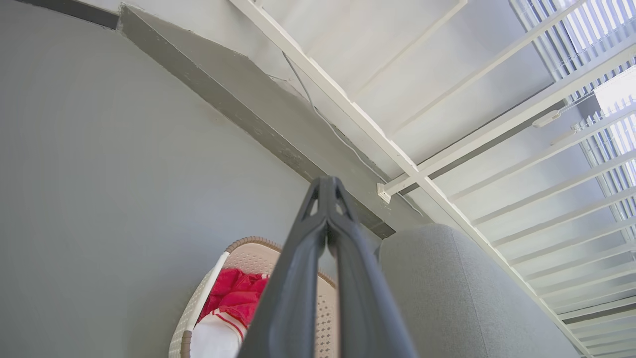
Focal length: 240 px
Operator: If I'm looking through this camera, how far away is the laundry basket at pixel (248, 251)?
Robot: 17.1 inches
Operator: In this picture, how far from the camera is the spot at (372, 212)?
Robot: 34.8 inches
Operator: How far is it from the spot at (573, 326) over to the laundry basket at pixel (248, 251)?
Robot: 80.1 inches
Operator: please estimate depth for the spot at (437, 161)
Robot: 34.5 inches
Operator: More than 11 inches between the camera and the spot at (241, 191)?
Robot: yep
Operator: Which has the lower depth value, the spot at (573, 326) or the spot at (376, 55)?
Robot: the spot at (376, 55)
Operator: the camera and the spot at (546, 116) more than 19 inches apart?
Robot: yep
